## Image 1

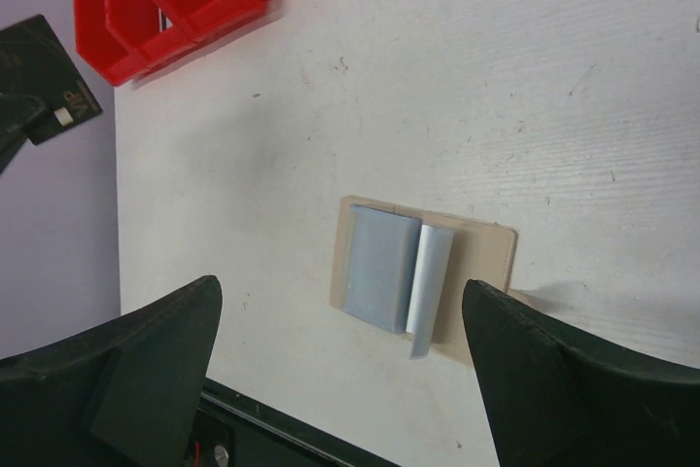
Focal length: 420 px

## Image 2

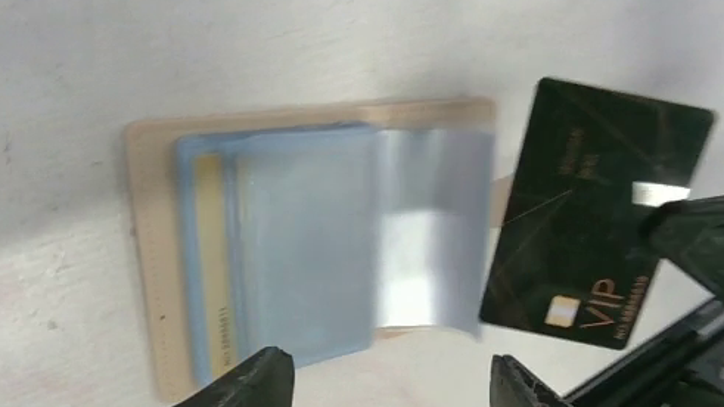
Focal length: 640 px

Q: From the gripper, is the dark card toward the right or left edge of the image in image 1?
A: left
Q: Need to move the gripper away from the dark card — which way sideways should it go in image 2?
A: left
